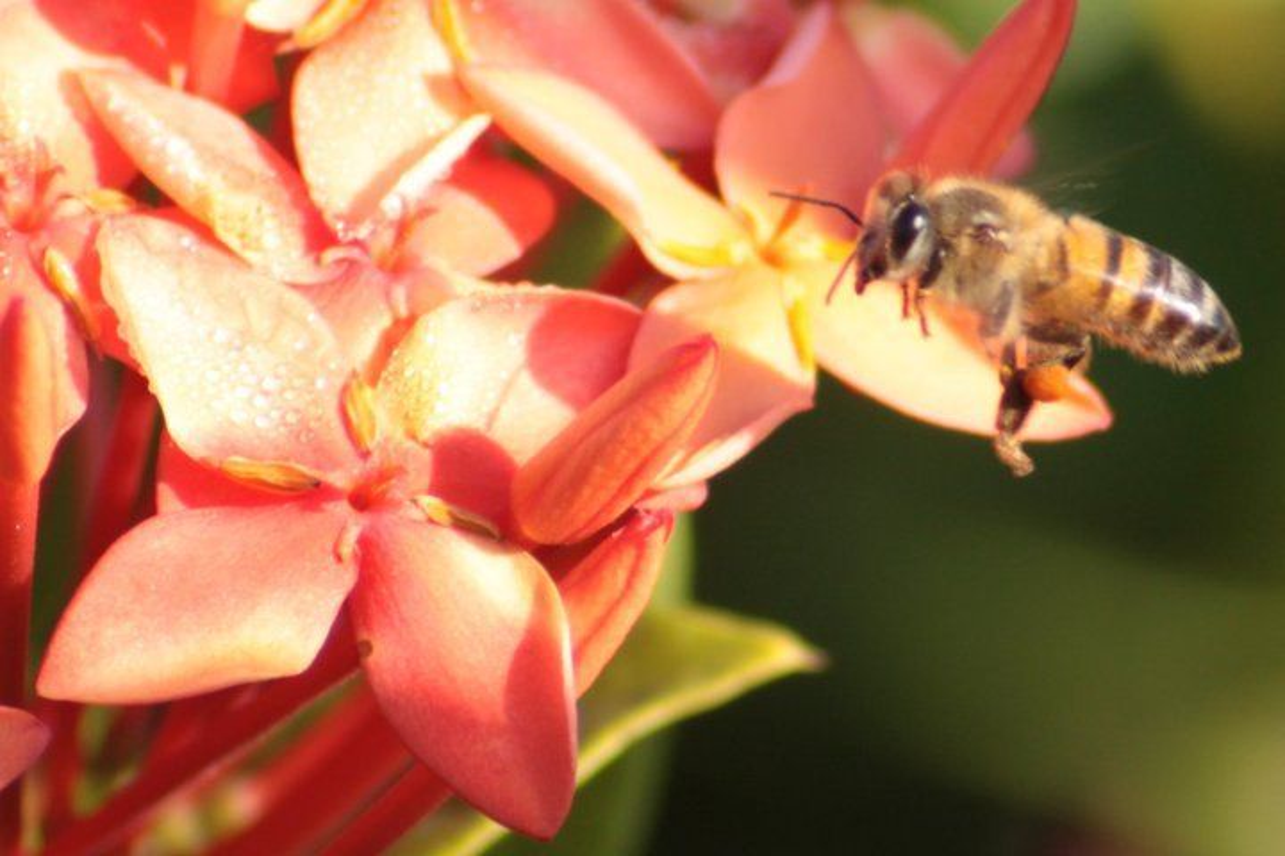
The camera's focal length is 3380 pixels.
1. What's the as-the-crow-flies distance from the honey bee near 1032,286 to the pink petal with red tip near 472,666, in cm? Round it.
Around 3 centimeters.
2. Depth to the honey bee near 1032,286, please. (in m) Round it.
Looks like 0.11 meters.
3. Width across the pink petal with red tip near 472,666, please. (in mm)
Around 6 millimeters across.
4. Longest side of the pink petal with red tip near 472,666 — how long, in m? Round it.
Somewhere around 0.01 meters.
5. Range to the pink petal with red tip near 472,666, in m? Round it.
Looks like 0.10 meters.
